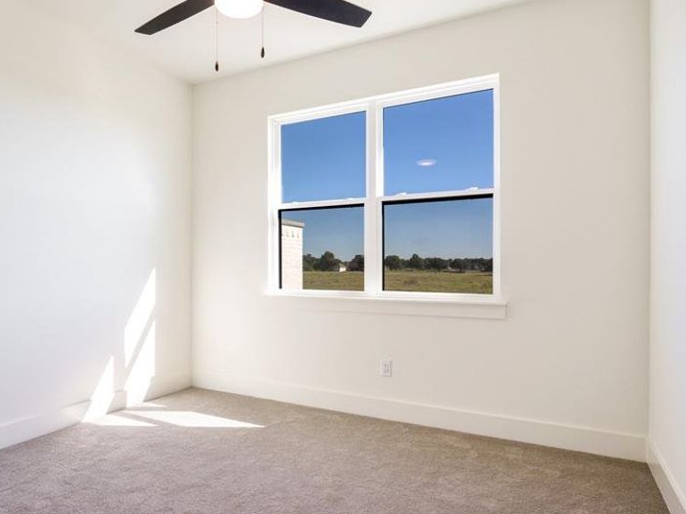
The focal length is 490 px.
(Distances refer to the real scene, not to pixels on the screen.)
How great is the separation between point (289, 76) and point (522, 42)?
1773 millimetres

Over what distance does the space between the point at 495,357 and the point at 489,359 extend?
0.04 meters

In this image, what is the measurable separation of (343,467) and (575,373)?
5.05ft

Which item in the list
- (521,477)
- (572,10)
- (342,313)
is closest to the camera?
(521,477)

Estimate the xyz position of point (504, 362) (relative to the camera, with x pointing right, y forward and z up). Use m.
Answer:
(1.04, 3.34, -0.69)

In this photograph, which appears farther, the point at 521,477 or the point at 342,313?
the point at 342,313

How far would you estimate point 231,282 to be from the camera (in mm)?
4317

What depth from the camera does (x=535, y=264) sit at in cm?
329

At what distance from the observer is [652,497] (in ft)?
8.28

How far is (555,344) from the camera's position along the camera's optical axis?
3.22m

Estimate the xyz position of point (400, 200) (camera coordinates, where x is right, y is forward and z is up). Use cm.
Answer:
(42, 378, 42)

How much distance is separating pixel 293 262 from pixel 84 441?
2086mm

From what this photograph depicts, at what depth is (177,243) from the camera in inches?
170

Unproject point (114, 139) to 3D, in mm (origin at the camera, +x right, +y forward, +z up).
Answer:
(-1776, 3667, 912)

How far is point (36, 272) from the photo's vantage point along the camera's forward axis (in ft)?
9.99

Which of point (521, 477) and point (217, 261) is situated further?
point (217, 261)

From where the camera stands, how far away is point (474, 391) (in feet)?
11.2

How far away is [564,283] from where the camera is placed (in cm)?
321

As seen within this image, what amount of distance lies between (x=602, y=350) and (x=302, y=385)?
2.11 metres

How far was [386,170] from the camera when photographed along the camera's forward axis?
3.87 meters

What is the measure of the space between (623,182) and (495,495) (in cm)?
191

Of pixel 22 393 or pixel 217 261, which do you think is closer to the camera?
pixel 22 393

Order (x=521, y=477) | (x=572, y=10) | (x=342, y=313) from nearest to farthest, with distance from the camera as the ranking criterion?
(x=521, y=477) → (x=572, y=10) → (x=342, y=313)
